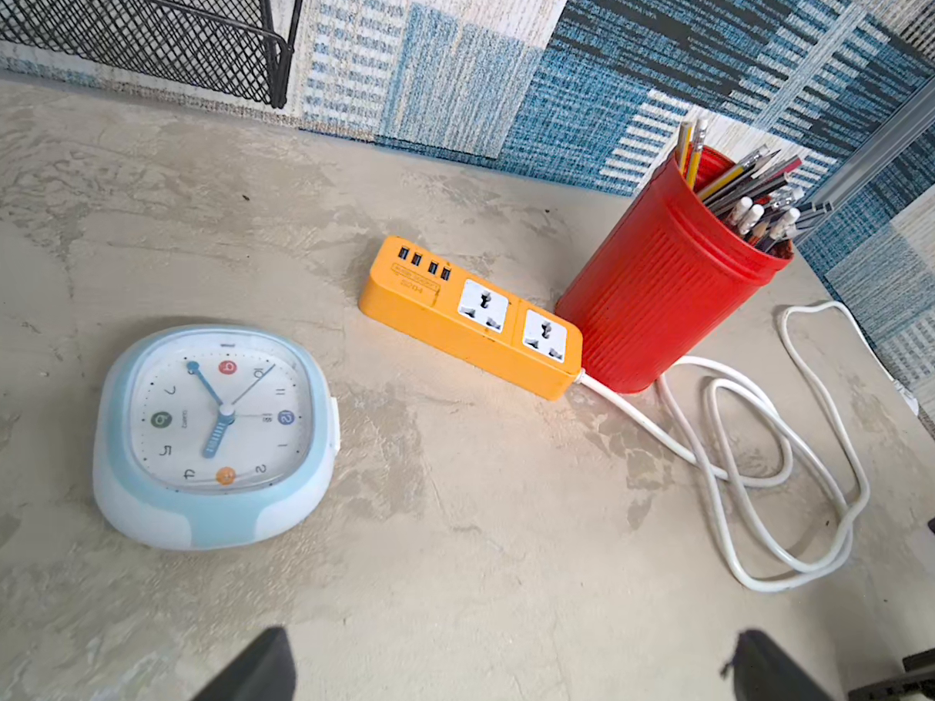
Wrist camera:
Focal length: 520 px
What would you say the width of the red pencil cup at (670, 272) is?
about 97 millimeters
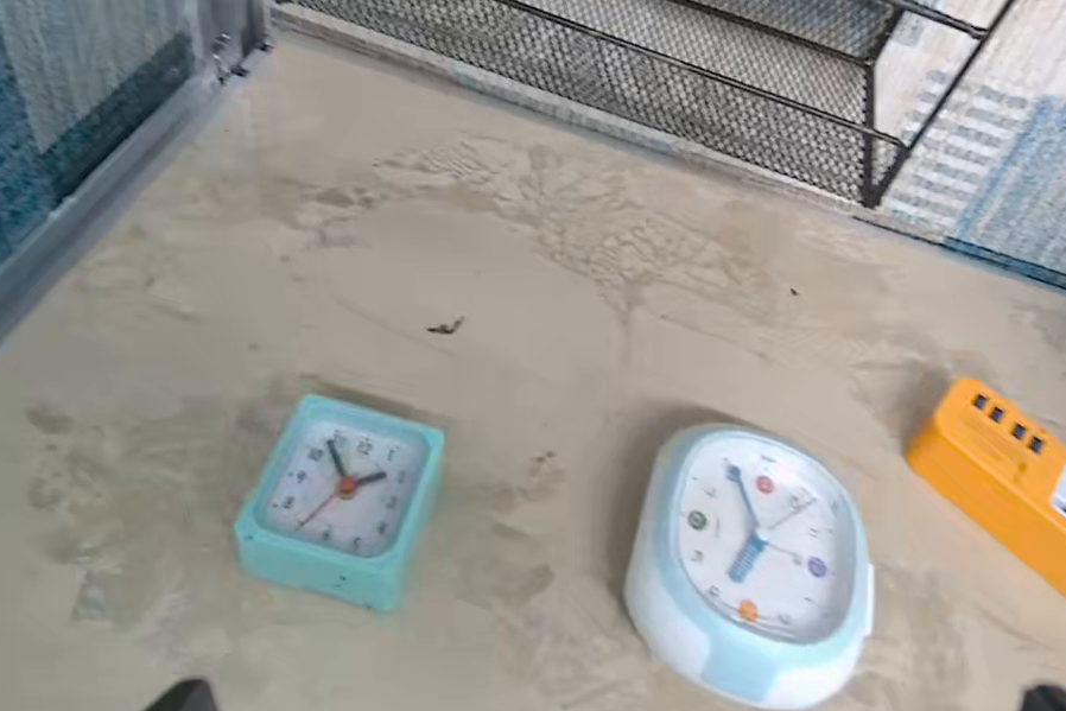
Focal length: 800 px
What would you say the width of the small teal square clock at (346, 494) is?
about 60 millimeters
